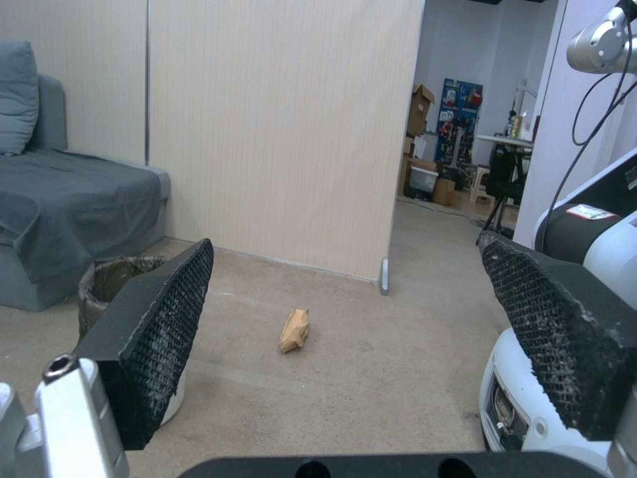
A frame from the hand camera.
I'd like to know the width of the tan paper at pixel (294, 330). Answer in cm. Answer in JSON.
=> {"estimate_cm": 9.1}
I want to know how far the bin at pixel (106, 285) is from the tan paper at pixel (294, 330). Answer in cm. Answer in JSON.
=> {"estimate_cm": 56.4}
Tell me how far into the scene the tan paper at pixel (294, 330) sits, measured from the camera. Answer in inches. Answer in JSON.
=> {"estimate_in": 43.8}
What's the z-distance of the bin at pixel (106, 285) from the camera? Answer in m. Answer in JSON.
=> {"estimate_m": 0.783}
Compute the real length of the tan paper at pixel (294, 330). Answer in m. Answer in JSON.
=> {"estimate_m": 0.164}
